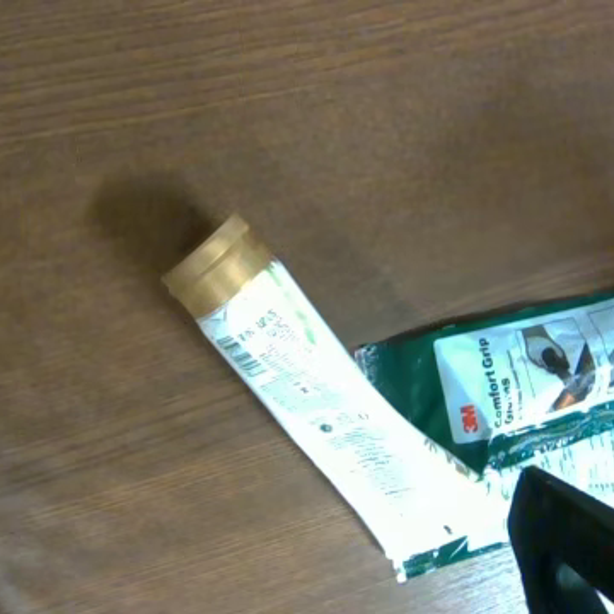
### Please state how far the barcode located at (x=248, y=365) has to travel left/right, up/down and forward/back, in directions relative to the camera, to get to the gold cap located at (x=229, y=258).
Left by 8 mm; up by 48 mm; back by 15 mm

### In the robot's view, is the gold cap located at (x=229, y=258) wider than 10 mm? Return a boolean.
True

